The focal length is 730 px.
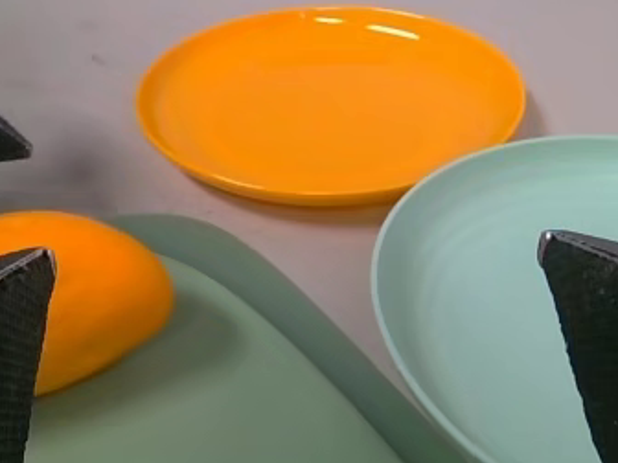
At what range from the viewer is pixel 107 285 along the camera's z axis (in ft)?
0.717

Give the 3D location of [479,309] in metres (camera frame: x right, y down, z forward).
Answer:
(0.059, 0.027, 0.261)

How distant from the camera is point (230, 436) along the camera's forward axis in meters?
0.221

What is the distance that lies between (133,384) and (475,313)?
120 millimetres

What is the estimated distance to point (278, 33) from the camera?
1.469ft

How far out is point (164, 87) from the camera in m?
0.389

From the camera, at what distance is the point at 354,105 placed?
0.386 metres

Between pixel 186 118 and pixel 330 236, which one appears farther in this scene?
pixel 186 118

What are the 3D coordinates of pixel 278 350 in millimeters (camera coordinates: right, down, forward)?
(-11, 40, 248)

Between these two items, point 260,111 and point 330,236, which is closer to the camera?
point 330,236

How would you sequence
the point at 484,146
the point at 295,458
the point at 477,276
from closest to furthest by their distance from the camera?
the point at 295,458 → the point at 477,276 → the point at 484,146

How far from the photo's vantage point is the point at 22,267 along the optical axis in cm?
8.9

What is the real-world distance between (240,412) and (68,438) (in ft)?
0.176

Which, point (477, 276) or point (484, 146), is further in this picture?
point (484, 146)

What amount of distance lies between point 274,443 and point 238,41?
0.285 meters

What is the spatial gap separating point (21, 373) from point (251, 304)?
0.181m

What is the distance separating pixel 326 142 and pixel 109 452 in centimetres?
19.4

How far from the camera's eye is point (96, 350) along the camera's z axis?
0.221 metres

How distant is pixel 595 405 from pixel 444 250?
0.190 metres

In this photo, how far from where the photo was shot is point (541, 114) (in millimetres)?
377

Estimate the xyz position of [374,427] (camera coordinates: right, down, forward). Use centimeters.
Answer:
(2.0, 6.0, 22.7)

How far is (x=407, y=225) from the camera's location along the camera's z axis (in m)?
0.282

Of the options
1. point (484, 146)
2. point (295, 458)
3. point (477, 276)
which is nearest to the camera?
point (295, 458)
